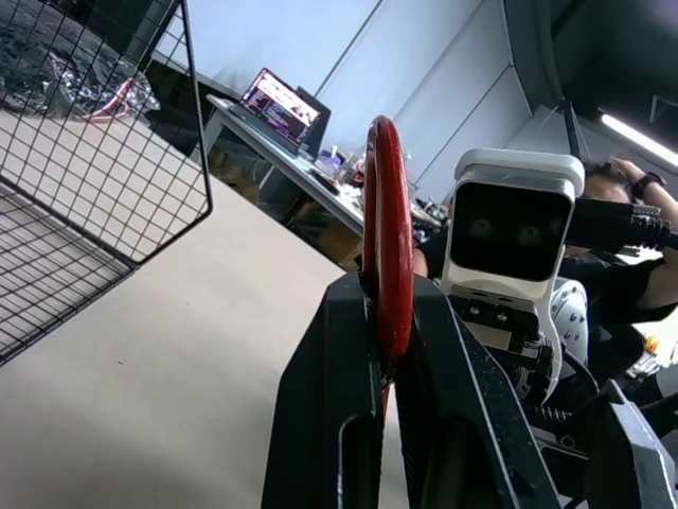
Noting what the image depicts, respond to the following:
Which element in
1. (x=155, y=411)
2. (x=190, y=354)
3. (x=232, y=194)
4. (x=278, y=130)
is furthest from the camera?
(x=278, y=130)

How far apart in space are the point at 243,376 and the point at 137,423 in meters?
0.09

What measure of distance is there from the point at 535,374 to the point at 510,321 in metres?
0.02

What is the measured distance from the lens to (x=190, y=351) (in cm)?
27.3

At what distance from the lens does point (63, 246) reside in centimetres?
28.2

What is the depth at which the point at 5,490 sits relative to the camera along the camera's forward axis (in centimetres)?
15.0

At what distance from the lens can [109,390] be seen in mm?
209

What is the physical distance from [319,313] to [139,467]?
166mm

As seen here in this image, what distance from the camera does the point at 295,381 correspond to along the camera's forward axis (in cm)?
6.4

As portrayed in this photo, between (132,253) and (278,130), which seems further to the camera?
(278,130)

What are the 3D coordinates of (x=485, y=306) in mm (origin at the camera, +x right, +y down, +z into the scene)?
(59, 21, 174)

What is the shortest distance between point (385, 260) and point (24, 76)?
0.47m

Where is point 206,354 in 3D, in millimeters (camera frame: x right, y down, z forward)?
(-92, 66, 281)

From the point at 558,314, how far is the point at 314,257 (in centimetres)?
39.9

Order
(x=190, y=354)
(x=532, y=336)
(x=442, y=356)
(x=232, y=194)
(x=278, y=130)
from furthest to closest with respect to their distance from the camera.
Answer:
1. (x=278, y=130)
2. (x=232, y=194)
3. (x=190, y=354)
4. (x=532, y=336)
5. (x=442, y=356)

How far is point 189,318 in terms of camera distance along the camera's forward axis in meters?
0.30

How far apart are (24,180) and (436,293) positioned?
356 mm

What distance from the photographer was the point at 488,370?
65 mm

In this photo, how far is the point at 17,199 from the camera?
0.29m

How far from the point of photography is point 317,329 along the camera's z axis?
0.07 metres

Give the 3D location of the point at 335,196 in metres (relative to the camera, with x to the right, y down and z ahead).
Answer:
(-0.028, -0.200, 1.429)

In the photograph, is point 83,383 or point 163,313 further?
point 163,313
